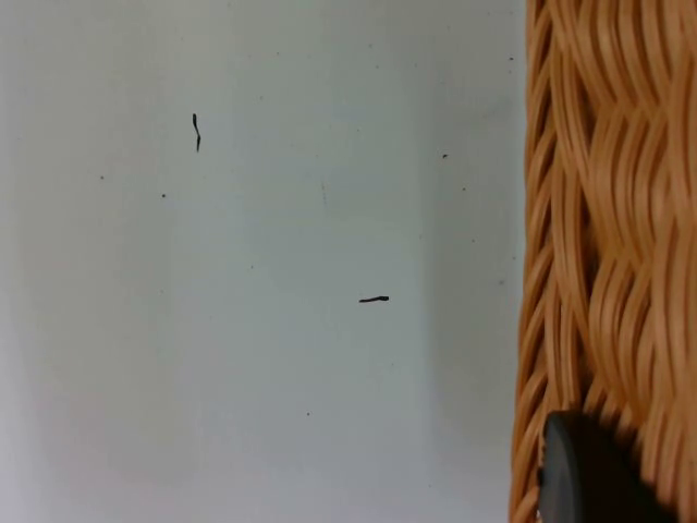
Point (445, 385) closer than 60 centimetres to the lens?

Yes

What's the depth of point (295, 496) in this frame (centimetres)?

28.9 centimetres

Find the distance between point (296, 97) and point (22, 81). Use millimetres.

100 millimetres

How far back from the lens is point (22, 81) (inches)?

9.1 inches

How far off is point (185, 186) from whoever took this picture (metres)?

0.257 metres

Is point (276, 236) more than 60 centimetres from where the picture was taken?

No

